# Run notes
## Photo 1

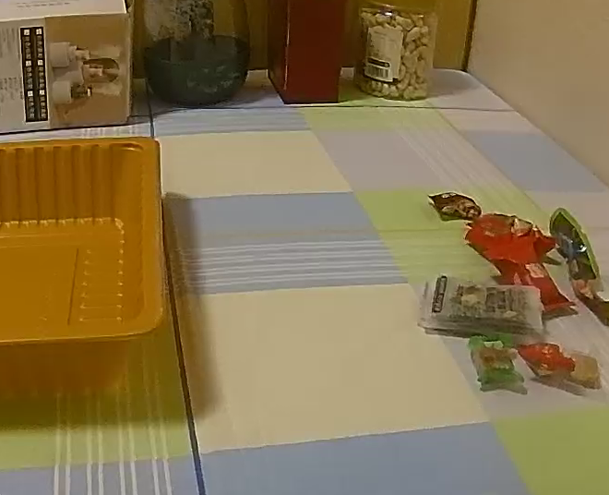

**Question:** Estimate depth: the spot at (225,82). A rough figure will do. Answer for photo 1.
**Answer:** Roughly 31 inches

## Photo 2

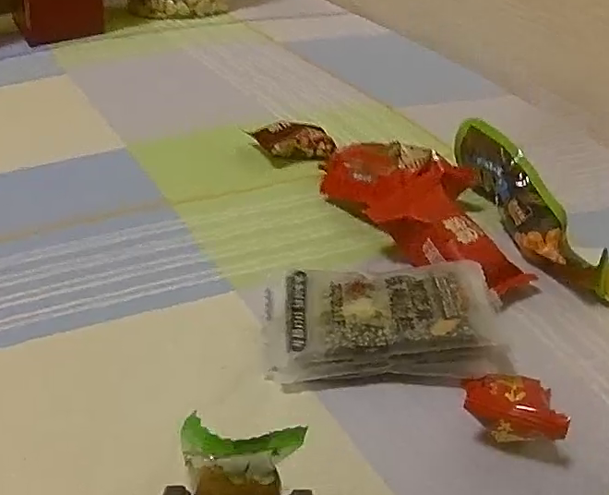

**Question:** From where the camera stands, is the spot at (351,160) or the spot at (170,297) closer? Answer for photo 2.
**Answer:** The spot at (170,297)

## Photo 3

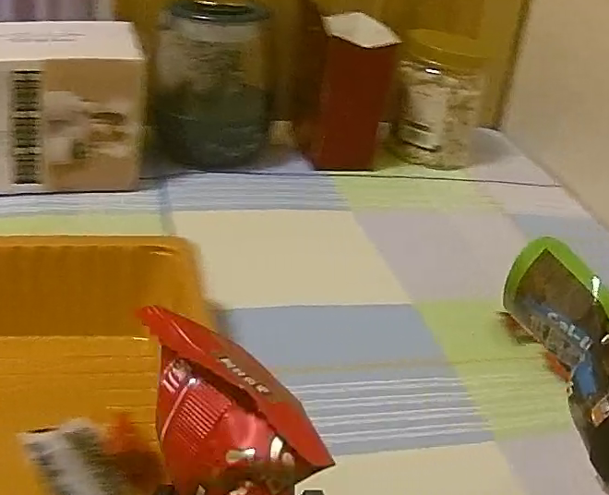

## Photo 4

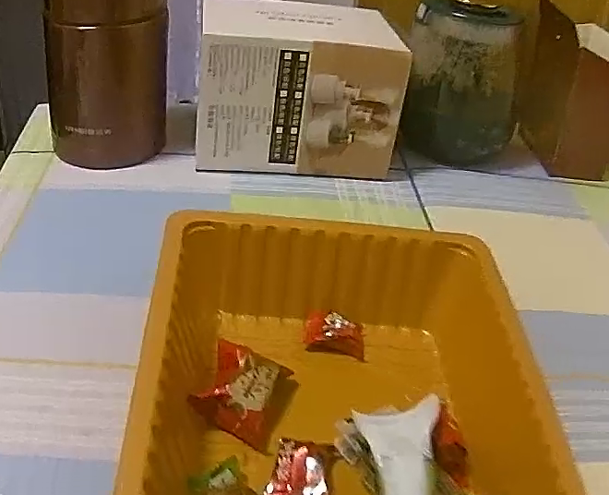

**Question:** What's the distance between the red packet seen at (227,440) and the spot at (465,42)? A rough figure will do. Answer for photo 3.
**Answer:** Roughly 28 inches

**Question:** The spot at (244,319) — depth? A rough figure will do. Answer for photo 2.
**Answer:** Roughly 10 inches

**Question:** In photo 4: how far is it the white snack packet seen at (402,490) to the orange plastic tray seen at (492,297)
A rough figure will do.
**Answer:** Roughly 6 inches

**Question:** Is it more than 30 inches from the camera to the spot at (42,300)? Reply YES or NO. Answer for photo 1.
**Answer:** NO

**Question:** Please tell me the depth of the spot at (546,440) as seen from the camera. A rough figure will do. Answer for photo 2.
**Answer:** Roughly 9 inches

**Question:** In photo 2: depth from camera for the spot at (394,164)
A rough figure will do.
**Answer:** Roughly 13 inches

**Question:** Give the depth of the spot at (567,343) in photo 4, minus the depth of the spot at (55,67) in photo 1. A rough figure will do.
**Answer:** -8 inches

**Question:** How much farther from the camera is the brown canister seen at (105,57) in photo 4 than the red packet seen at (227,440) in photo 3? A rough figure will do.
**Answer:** 17 inches

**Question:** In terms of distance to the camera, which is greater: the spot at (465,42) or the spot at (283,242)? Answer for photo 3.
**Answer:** The spot at (465,42)

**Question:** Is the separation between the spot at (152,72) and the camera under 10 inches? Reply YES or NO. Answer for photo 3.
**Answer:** NO

